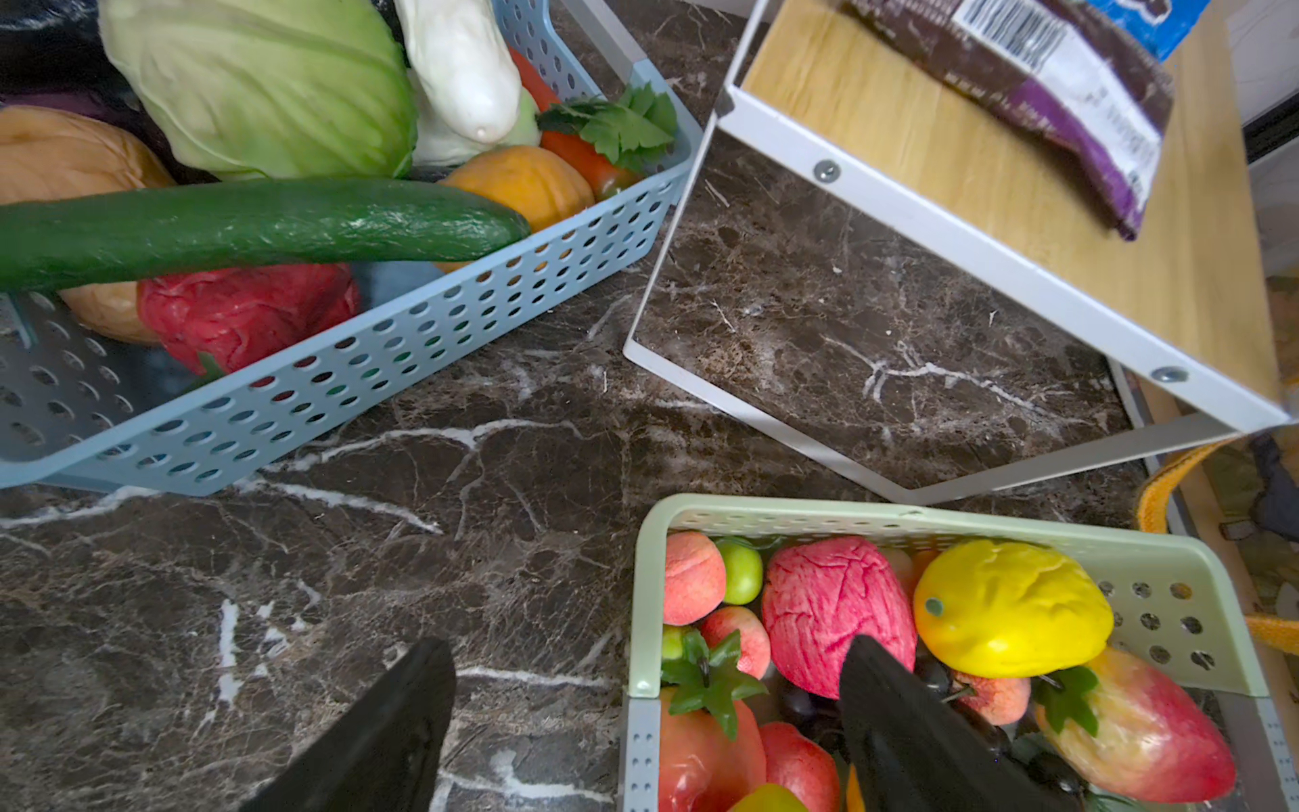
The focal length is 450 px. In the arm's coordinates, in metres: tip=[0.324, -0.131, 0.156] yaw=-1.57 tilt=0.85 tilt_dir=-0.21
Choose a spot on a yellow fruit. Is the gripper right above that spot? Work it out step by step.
Yellow fruit: at (1012, 610)
Going straight down, the gripper lands at: (574, 624)
Offset right in the image ~ 0.163 m
Offset up in the image ~ 0.005 m
Image right, in the arm's axes = (cos(yaw), sin(yaw)) = (cos(-1.57), sin(-1.57)) = (0.001, -1.000)
Image up, in the arm's axes = (-sin(yaw), cos(yaw)) = (1.000, 0.001)
Move = offset right * image right + offset up * image up = 0.163 * (0.001, -1.000) + 0.005 * (1.000, 0.001) = (0.005, -0.163) m
Target = tip + move = (0.324, -0.131) + (0.005, -0.163) = (0.329, -0.294) m
Length of the move = sqrt(0.005**2 + (-0.163)**2) = 0.163 m
Lined up (within 0.02 m)? 0.163 >= 0.02, so no
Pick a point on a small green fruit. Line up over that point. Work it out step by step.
Small green fruit: at (741, 559)
Going straight down, the gripper lands at: (574, 624)
Offset right in the image ~ 0.078 m
Offset up in the image ~ 0.027 m
Image right, in the arm's axes = (cos(yaw), sin(yaw)) = (cos(-1.57), sin(-1.57)) = (0.001, -1.000)
Image up, in the arm's axes = (-sin(yaw), cos(yaw)) = (1.000, 0.001)
Move = offset right * image right + offset up * image up = 0.078 * (0.001, -1.000) + 0.027 * (1.000, 0.001) = (0.027, -0.078) m
Target = tip + move = (0.324, -0.131) + (0.027, -0.078) = (0.351, -0.209) m
Length of the move = sqrt(0.027**2 + (-0.078)**2) = 0.083 m
Lined up already (within 0.02 m)? 0.083 >= 0.02, so no
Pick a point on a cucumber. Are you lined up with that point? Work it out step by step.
Cucumber: at (183, 229)
Going straight down, the gripper lands at: (574, 624)
Offset right in the image ~ -0.150 m
Offset up in the image ~ 0.126 m
Image right, in the arm's axes = (cos(yaw), sin(yaw)) = (cos(-1.57), sin(-1.57)) = (0.001, -1.000)
Image up, in the arm's axes = (-sin(yaw), cos(yaw)) = (1.000, 0.001)
Move = offset right * image right + offset up * image up = -0.150 * (0.001, -1.000) + 0.126 * (1.000, 0.001) = (0.126, 0.150) m
Target = tip + move = (0.324, -0.131) + (0.126, 0.150) = (0.450, 0.019) m
Length of the move = sqrt(0.126**2 + 0.150**2) = 0.196 m
Lined up (within 0.02 m)? 0.196 >= 0.02, so no
